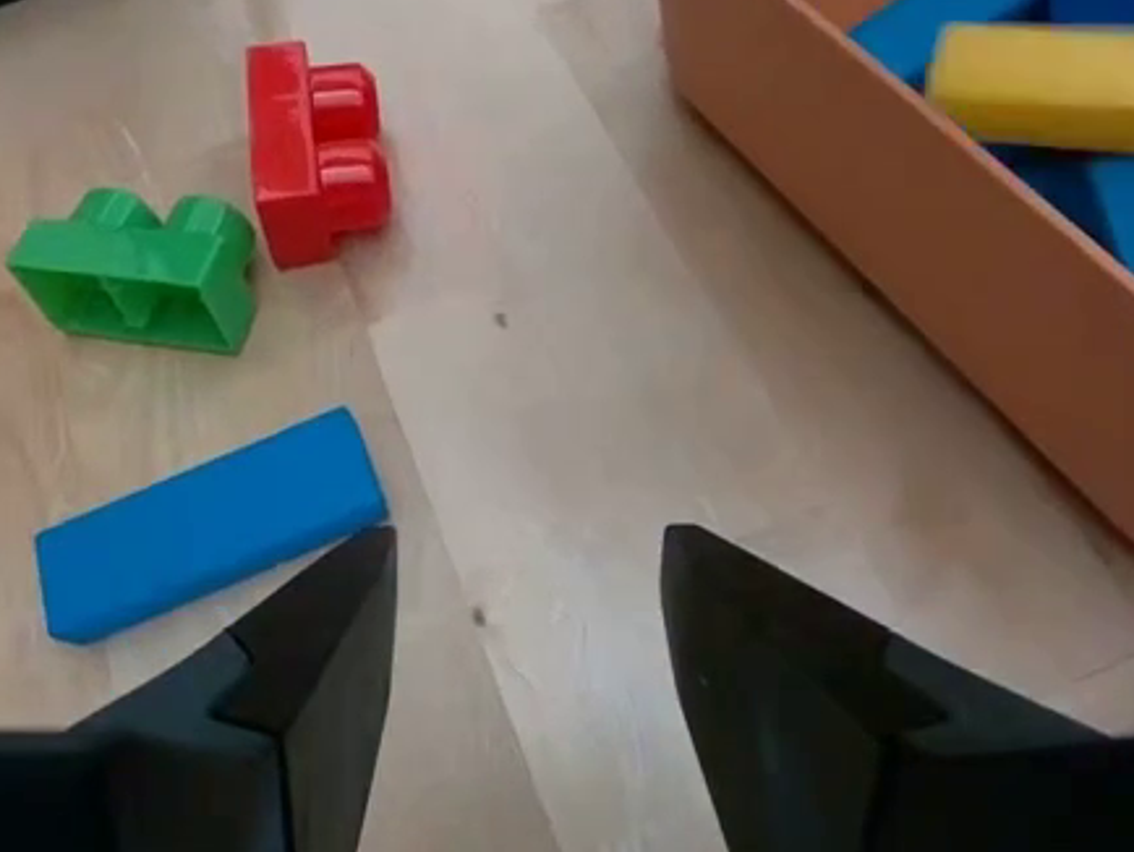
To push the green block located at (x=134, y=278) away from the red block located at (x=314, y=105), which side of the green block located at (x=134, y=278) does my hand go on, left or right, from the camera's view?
right
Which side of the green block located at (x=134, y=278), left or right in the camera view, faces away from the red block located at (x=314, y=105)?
left
